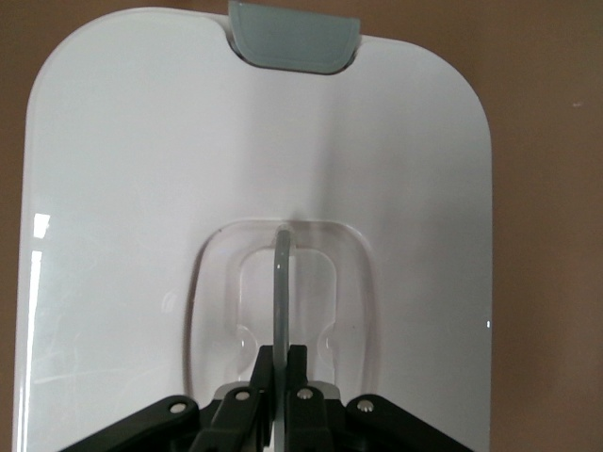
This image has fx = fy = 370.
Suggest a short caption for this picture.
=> A robot's black gripper closes in on a thin grey bar on a glossy white lid-like panel.
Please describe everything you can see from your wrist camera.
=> A glossy white lid or panel with rounded corners fills most of the view, resting against a plain brown surface. A grey tab sits in a notch at its top edge, and a thin grey bar stands over a clear recessed area lower down. My black gripper fingers reach in from the bottom, on either side of the bar.
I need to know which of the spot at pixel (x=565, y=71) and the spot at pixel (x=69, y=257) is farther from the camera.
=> the spot at pixel (x=565, y=71)
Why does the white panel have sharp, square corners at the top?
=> It doesn't; its top corners are rounded.
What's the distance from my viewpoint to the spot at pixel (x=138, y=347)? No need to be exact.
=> roughly 19cm
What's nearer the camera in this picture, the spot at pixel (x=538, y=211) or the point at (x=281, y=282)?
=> the point at (x=281, y=282)
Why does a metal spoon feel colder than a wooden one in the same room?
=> Metal conducts heat away from your hand faster than wood does, so it feels colder even at the same temperature.
